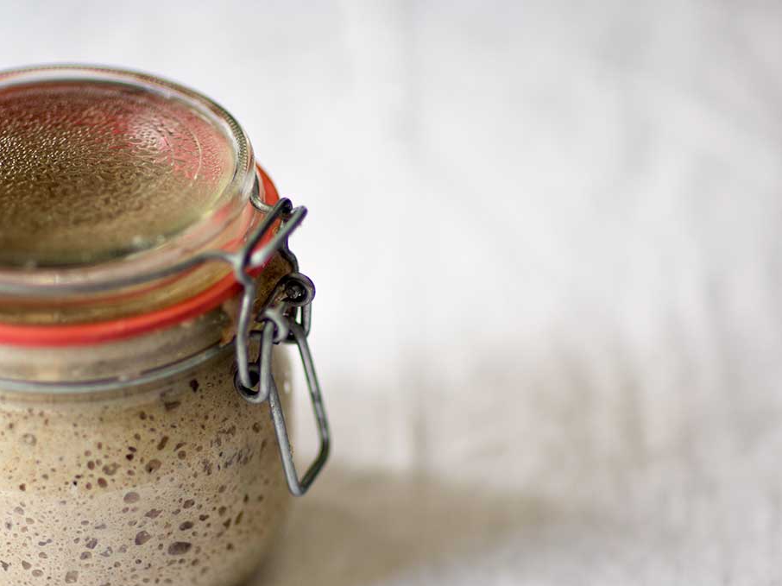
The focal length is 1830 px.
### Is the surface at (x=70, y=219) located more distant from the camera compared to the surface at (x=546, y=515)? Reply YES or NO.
NO

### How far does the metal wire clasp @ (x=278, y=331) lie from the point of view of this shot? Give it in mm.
I'd estimate 442mm.

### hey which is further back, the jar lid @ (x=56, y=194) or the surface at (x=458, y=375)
It would be the surface at (x=458, y=375).

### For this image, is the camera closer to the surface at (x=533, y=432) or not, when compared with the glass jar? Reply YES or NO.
NO

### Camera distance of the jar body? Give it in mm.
The camera is 437mm from the jar body.

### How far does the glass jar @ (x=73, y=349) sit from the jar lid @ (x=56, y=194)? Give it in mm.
42mm or so.

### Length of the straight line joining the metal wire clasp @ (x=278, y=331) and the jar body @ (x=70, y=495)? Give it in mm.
Somewhere around 64mm.

